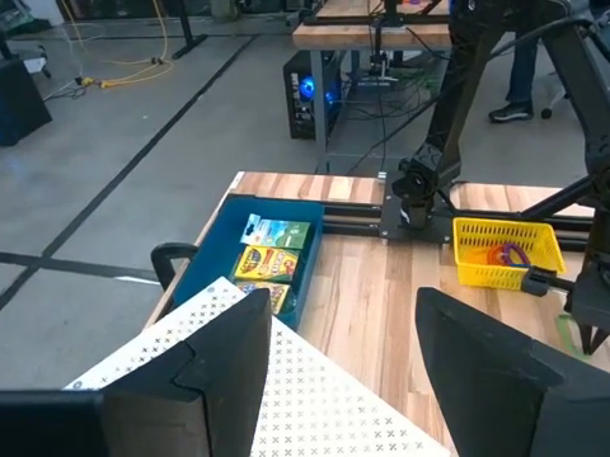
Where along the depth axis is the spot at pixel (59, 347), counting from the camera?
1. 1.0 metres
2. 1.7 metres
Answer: 2
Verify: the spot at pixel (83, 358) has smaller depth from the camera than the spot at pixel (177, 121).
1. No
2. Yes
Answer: 2
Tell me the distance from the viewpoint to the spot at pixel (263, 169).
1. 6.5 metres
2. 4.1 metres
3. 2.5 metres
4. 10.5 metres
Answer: 3
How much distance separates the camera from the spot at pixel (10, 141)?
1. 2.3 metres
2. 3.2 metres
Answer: 2
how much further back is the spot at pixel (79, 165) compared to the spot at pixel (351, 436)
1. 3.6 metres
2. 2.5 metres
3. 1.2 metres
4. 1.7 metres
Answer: 2
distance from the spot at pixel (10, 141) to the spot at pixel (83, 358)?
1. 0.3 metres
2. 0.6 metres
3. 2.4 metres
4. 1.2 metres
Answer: 3
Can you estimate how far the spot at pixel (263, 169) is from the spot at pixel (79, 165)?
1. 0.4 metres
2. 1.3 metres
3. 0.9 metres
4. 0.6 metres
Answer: 2
